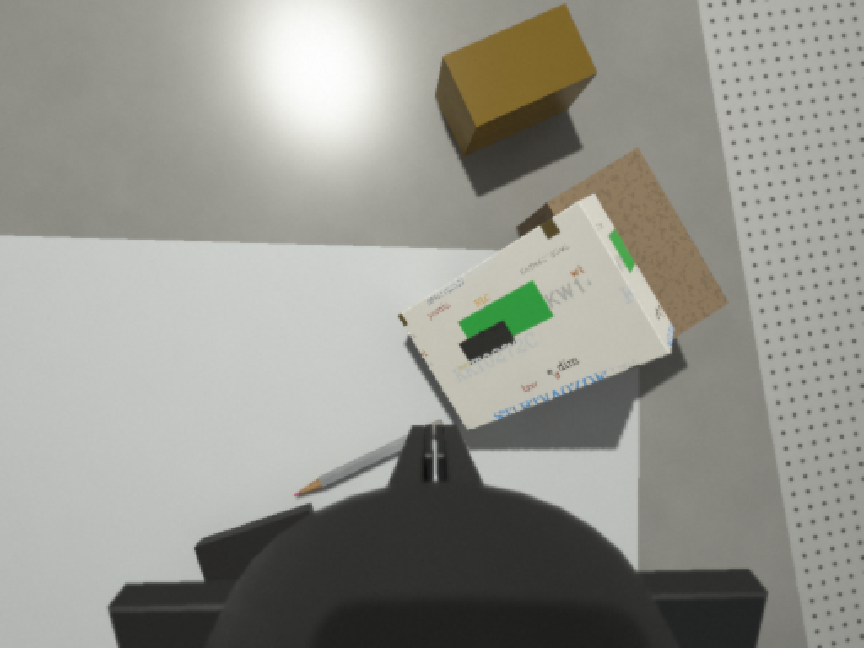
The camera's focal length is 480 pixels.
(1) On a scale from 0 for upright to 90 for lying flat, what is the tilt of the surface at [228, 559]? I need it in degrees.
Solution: 90
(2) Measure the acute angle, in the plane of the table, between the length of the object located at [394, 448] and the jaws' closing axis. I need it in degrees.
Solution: 23
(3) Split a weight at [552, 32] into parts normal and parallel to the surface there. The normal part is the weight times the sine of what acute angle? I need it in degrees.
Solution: 90
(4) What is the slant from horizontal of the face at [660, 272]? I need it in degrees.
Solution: 0
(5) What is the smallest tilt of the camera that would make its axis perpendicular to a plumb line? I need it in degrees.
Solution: 85
